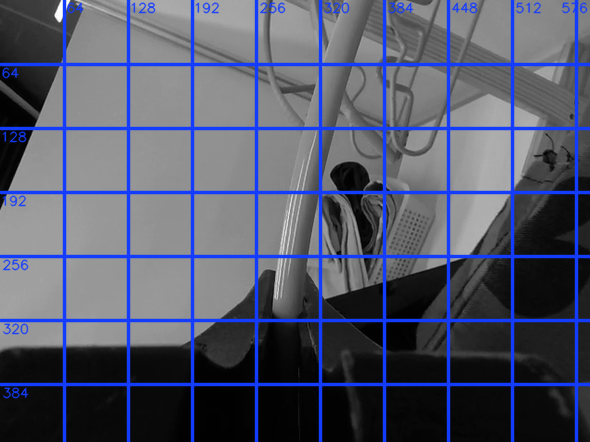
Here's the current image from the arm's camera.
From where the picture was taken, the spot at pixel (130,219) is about 93 centimetres away.
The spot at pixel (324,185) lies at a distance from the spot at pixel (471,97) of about 44 centimetres.
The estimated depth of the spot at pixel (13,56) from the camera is 218 centimetres.
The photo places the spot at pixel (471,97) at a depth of 83 centimetres.
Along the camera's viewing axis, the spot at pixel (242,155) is 100 centimetres out.
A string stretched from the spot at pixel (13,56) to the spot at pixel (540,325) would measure 290 centimetres.
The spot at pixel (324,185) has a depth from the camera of 107 centimetres.
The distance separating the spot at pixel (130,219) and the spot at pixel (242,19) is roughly 56 centimetres.
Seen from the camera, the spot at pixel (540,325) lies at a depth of 13 centimetres.
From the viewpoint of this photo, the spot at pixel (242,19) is 83 centimetres away.
